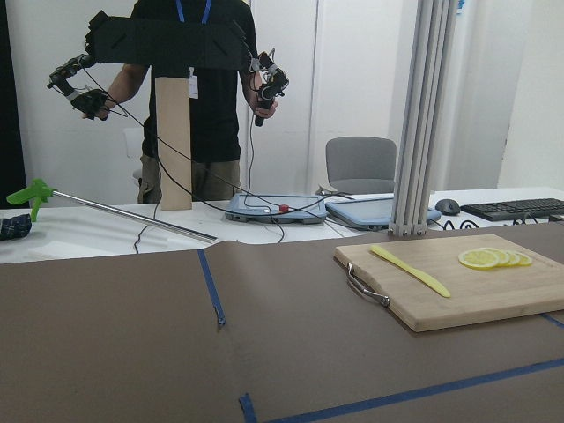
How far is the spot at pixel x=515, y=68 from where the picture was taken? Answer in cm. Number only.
230.8
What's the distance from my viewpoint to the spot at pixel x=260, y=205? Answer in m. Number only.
1.223
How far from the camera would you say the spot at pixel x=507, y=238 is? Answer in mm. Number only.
806
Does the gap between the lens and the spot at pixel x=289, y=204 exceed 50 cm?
Yep
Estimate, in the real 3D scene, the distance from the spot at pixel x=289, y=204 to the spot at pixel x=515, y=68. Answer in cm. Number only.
184.8
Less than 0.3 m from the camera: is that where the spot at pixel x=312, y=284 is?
Nope
